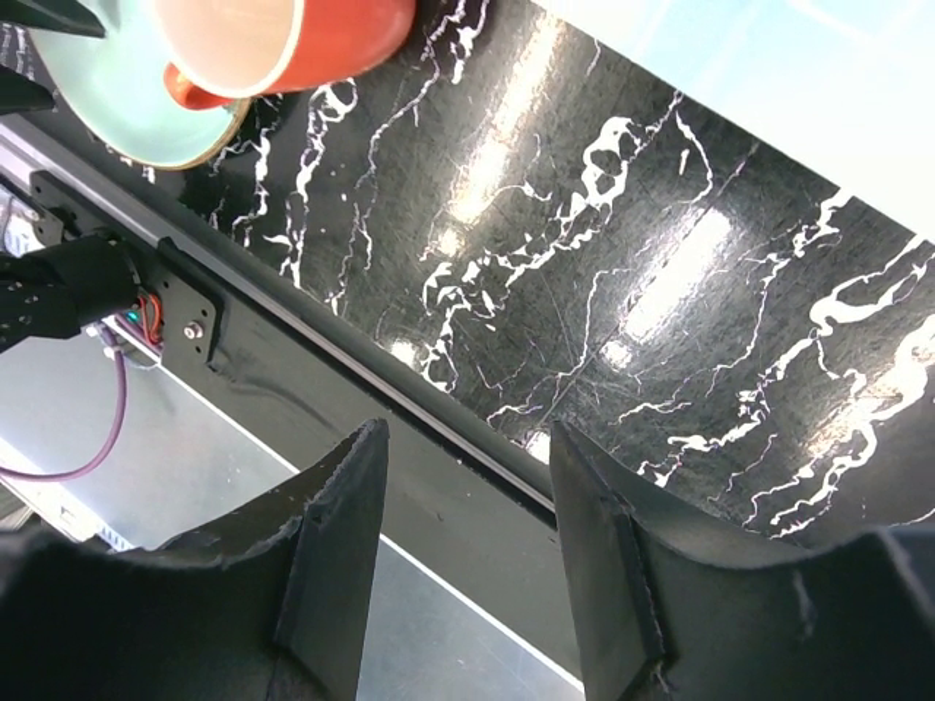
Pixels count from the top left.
(1) If the gripper visits the cup and then comes home, is the homeward part of the trip rightward as seen from the wrist camera?
Solution: yes
(2) If a crop mistakenly cut the part of the plate @ column 108, row 79 out of the photo, which half was removed, left or right?
Solution: left
